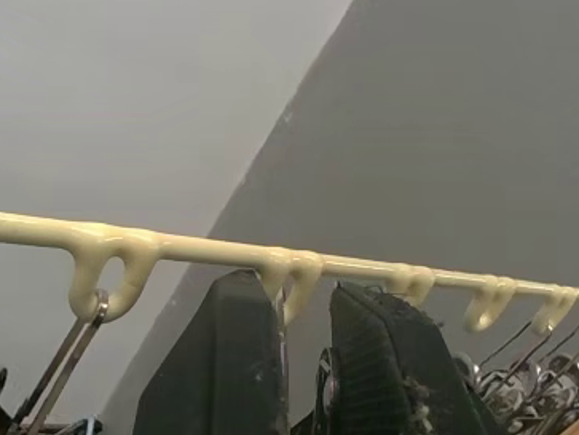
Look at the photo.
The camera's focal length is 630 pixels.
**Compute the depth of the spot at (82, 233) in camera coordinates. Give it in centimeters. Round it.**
11

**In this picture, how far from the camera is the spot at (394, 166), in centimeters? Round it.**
87

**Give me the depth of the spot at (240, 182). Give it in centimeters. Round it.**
104

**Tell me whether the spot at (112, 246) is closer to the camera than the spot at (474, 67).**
yes

